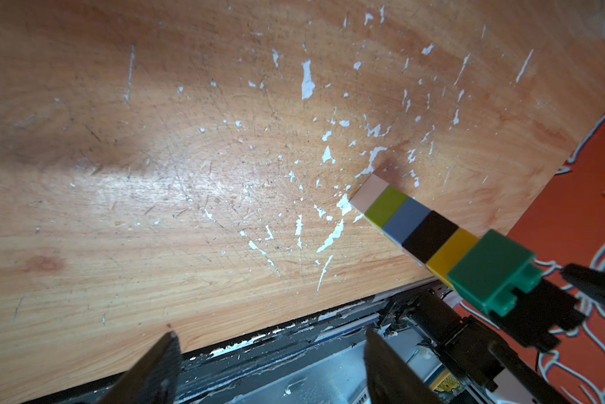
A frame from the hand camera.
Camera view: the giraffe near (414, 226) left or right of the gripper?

right

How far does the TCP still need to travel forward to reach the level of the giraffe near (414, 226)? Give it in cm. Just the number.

8.5

